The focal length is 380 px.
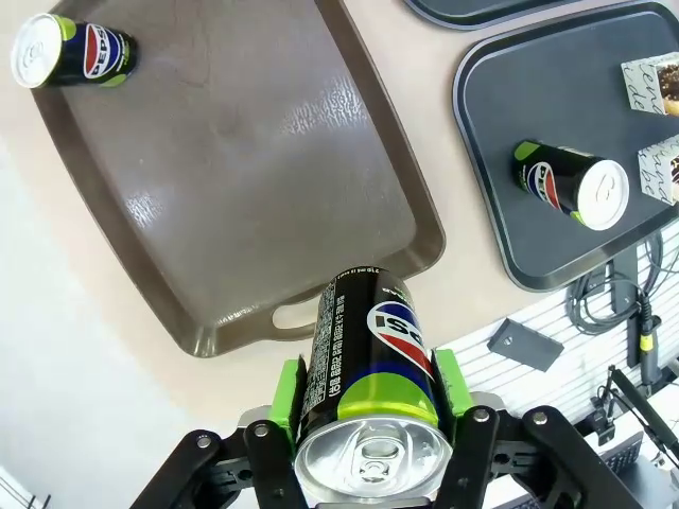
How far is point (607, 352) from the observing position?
2.091 feet

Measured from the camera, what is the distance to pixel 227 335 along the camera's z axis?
0.38 m

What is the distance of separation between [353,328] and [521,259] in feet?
0.93

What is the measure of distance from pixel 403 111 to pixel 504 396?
0.57 meters

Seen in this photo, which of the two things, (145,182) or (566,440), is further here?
(145,182)

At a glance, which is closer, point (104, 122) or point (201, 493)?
point (201, 493)

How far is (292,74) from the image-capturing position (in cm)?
29.2

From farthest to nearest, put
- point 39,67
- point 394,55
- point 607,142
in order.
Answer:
point 607,142 > point 394,55 > point 39,67

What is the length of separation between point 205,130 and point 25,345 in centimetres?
43.3

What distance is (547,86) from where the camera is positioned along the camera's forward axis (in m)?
0.30

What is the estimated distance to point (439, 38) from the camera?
11.15 inches

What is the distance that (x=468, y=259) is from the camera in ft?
1.21

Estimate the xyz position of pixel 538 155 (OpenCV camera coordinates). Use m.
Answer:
(0.164, -0.086, 0.281)

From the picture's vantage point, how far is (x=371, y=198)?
0.34m

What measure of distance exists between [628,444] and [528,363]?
47.3cm

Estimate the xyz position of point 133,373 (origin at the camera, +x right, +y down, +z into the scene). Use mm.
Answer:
(-259, 143, 421)

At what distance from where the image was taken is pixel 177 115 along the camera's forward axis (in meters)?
0.30

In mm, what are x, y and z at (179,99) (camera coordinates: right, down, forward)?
(-138, -139, 294)

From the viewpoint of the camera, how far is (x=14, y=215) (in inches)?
12.95

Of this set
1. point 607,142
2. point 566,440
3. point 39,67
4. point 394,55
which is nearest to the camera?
point 566,440

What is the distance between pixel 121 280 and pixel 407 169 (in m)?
0.31

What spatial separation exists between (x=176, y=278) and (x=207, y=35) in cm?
23.4

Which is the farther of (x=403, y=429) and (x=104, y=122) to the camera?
(x=104, y=122)
